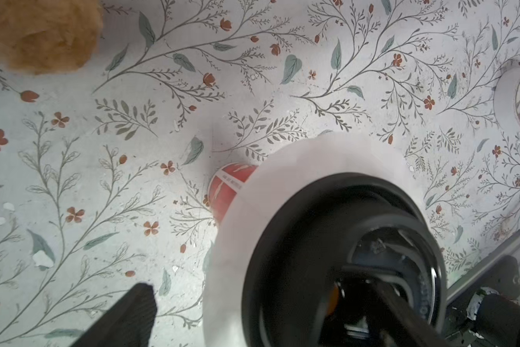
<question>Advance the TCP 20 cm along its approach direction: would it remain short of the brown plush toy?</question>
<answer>no</answer>
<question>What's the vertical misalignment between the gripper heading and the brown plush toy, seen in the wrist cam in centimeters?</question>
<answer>up by 8.6 cm</answer>
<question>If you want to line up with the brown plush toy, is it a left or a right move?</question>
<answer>left</answer>
